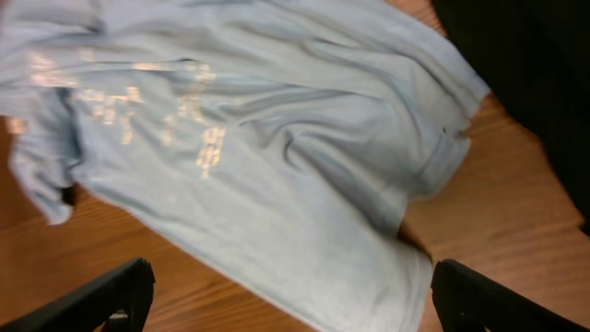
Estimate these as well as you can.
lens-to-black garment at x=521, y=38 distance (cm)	20.4
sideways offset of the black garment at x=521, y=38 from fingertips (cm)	15.7 right
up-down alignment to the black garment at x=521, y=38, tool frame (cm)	6.6 up
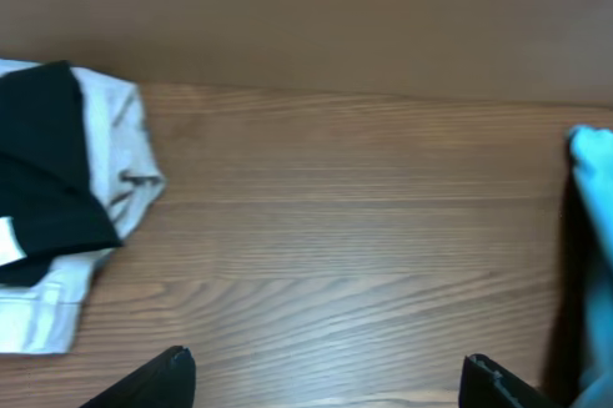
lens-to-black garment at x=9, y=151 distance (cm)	30.0
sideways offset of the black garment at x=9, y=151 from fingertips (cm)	24.0 left
